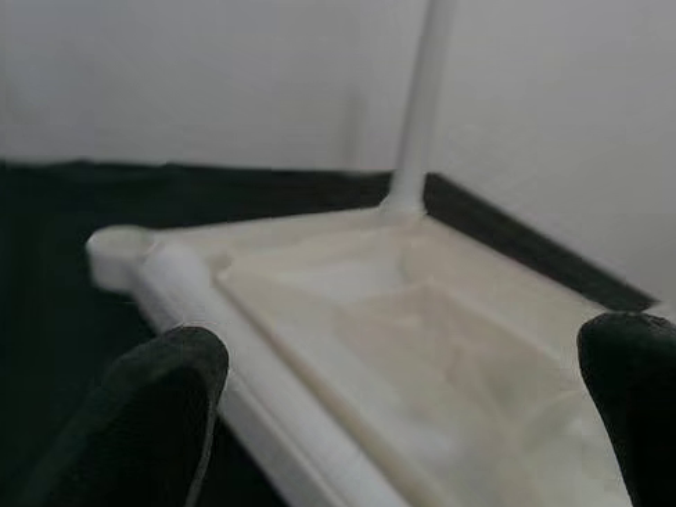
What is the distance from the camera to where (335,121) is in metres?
0.784

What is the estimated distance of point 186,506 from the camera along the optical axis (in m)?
0.083

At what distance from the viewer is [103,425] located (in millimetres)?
67

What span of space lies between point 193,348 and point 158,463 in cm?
1.9

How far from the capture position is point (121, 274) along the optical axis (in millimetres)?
416

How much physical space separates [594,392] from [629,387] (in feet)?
0.037

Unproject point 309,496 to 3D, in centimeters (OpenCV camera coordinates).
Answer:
(-1.4, 11.9, 27.2)

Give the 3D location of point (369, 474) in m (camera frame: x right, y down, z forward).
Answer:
(0.015, 0.106, 0.266)

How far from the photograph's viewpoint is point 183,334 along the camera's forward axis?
9.5cm

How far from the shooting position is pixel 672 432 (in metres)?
0.071

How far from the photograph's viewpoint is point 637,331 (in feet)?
0.275

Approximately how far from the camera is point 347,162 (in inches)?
32.08

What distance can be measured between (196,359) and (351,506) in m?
0.204

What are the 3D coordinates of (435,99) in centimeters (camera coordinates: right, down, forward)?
(10.1, -15.9, 58.6)

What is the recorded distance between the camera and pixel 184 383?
0.080 m
